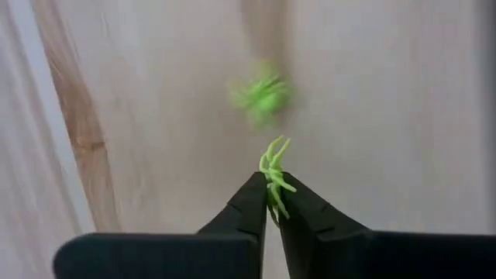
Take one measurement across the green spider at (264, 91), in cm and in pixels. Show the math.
True span ≈ 2.4 cm
Endpoints: (245, 110), (280, 78)
Apparent span = √((280 - 245)² + (110 - 78)²) = 47 px
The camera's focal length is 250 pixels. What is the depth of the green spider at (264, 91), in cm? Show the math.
Distance from the camera = focal length × true span / apparent span = 250 × 2.4 / 47 = 12.8 cm
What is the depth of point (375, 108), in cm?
13.4
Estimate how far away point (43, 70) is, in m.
0.116
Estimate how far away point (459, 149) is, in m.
0.142
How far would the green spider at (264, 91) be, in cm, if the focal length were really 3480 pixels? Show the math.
Distance from the camera = focal length × true span / apparent span = 3480 × 2.4 / 47 = 177.7 cm
